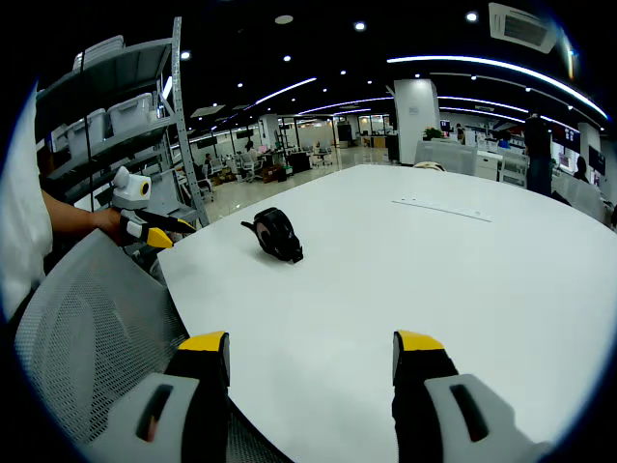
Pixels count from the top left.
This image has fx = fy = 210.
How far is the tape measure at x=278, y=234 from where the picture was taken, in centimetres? 34.4 centimetres.
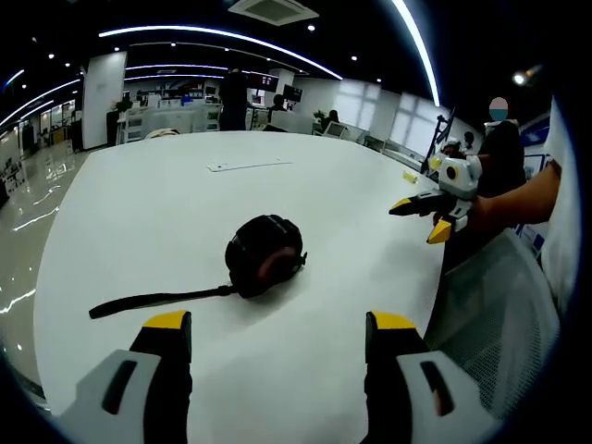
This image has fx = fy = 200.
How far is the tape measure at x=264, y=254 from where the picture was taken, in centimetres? 18.1 centimetres.
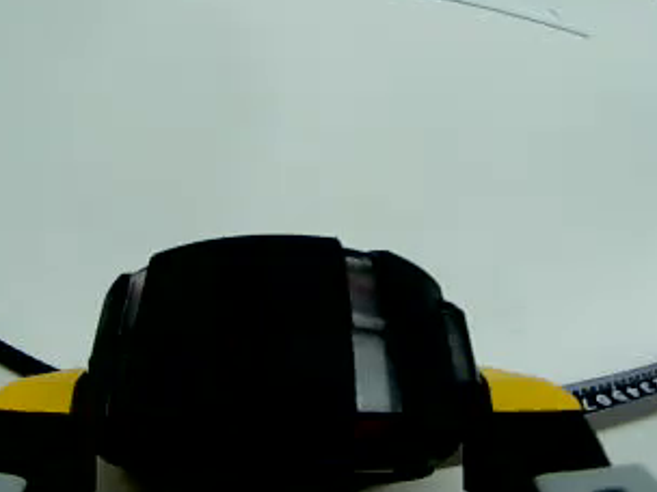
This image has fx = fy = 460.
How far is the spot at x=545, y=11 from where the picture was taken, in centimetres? 43.3 centimetres.
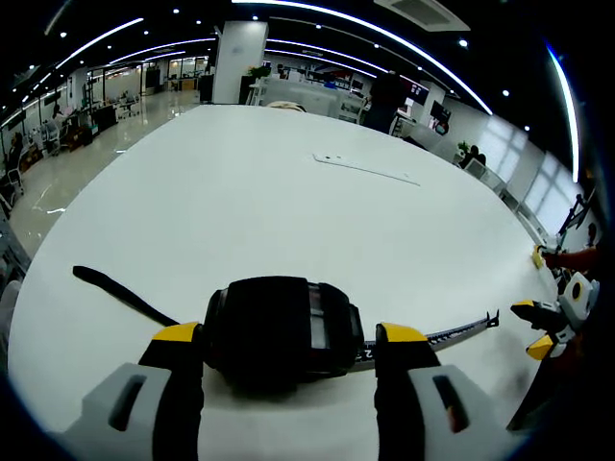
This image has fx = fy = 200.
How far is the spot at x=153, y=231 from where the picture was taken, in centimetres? 18.5 centimetres.
